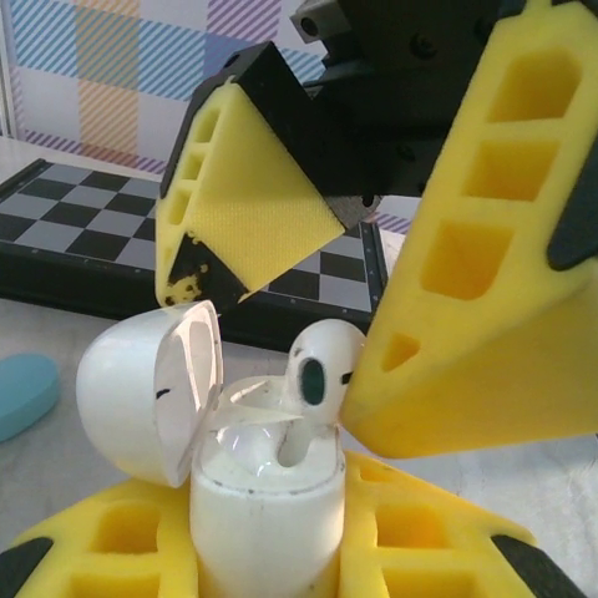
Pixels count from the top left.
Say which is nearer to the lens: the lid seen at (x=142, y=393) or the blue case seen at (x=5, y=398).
the lid
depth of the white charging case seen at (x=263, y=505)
roughly 5.4cm
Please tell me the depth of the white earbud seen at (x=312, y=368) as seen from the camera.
roughly 7.0cm
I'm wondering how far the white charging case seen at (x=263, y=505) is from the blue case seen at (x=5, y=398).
roughly 26.5cm
